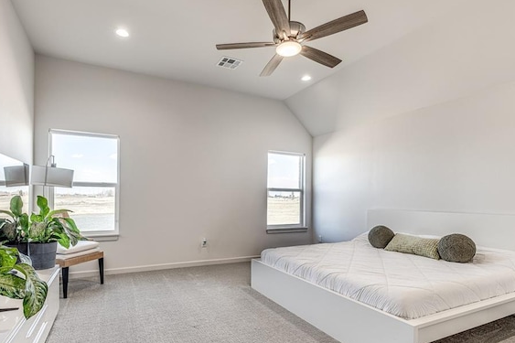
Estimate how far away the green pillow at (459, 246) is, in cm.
289.5
